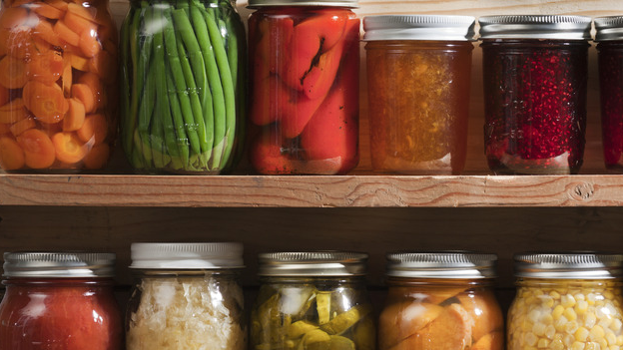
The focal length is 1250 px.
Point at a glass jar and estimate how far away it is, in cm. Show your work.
Location: (417, 91)
Edge pixels: (417, 173), (419, 15)
Apparent span = sqrt((419 - 417)**2 + (173 - 15)**2) = 158 px
Actual span ~ 10.2 cm
Depth = focal length * actual span / apparent span = 1250 * 10.2 / 158 = 80.7 cm
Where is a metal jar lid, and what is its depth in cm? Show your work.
Location: (535, 27)
Edge pixels: (480, 26), (590, 27)
Apparent span = sqrt((590 - 480)**2 + (27 - 26)**2) = 110 px
Actual span ~ 7.0 cm
Depth = focal length * actual span / apparent span = 1250 * 7.0 / 110 = 79.5 cm
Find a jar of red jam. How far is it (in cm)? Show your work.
Location: (534, 93)
Edge pixels: (534, 15), (534, 173)
Apparent span = 173 - 15 = 158 px
Actual span ~ 10.2 cm
Depth = focal length * actual span / apparent span = 1250 * 10.2 / 158 = 80.7 cm
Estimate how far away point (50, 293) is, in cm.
81.3
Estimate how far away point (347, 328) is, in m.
0.815
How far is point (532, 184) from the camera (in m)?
0.792
